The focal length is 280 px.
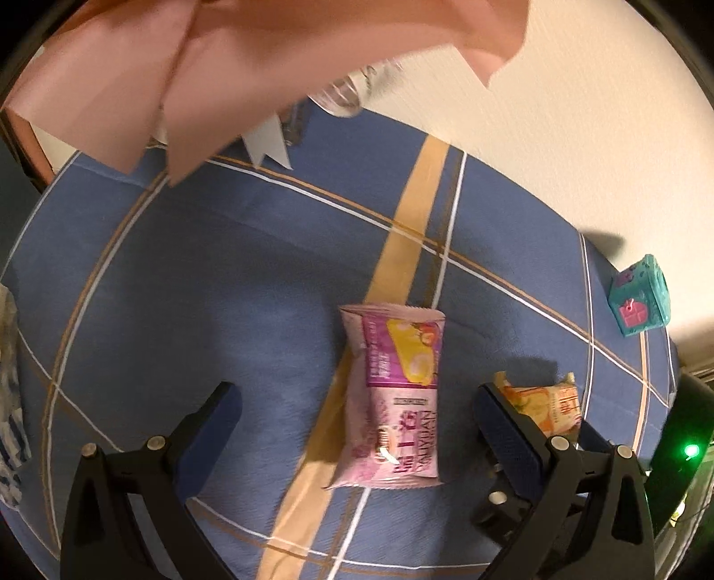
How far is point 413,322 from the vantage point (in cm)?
14.7

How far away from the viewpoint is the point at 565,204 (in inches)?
9.84

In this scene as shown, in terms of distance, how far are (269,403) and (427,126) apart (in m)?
0.30

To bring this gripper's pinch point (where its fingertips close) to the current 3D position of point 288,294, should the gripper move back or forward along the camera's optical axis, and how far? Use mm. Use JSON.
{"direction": "forward", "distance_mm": 33}

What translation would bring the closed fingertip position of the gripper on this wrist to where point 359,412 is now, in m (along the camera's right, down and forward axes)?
(0.002, 0.018, -0.002)

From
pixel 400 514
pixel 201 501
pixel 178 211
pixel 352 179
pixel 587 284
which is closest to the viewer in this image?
pixel 201 501

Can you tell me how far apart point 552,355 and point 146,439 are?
1.014 feet

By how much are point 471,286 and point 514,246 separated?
0.08 metres

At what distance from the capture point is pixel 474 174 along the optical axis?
24.2cm

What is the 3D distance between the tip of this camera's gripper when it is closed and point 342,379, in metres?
0.03

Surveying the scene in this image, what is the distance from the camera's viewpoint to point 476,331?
0.595 feet

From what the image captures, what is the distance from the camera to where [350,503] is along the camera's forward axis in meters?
0.13

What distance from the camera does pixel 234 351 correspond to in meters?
0.15

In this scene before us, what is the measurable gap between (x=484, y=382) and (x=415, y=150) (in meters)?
0.22

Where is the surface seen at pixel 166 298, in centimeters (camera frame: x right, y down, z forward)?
(-12.1, -0.5, 14.6)

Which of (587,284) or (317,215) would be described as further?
(587,284)

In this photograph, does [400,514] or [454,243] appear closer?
[400,514]

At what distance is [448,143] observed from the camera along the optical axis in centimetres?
25.3

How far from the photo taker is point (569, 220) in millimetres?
264

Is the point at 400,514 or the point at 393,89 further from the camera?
the point at 393,89

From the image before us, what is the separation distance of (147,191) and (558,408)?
0.35m

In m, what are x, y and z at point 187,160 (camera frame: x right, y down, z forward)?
(-0.075, -0.065, 0.093)

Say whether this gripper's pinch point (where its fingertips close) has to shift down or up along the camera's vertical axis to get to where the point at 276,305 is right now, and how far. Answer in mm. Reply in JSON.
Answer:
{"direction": "up", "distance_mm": 35}

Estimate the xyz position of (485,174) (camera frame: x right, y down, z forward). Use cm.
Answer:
(14.1, -14.2, 24.8)

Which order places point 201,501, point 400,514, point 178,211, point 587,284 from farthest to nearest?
point 587,284
point 178,211
point 400,514
point 201,501

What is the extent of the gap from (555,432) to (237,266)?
236 mm

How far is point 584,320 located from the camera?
8.46 inches
